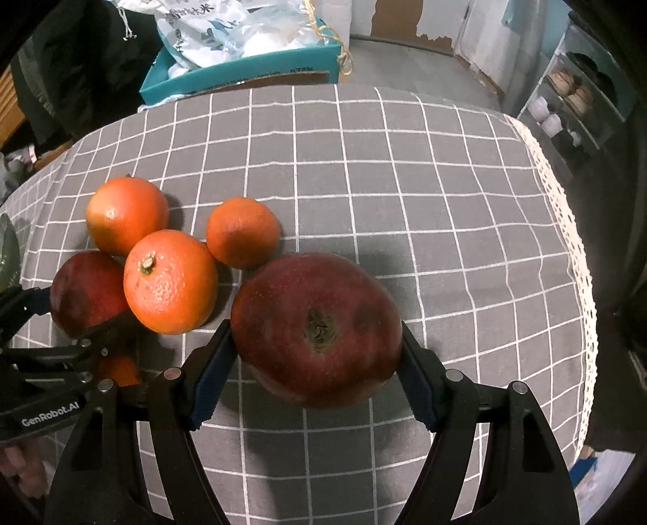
**Is it point [359, 67] or point [204, 188] that's closer to the camera?
A) point [359, 67] B) point [204, 188]**
B)

**Could you estimate how far point [163, 113] is from the camera?
A) 0.11 m B) 0.19 m**
B)

**Out of point [444, 291] and point [140, 246], which is closer in?
A) point [444, 291] B) point [140, 246]**
B)

**Give me the depth of point [187, 137].
A) 0.13 m B) 0.19 m**
B)

**Compute the depth of point [444, 230] in camera coordinates.
A) 0.17 m B) 0.11 m C) 0.44 m D) 0.27 m**
A)

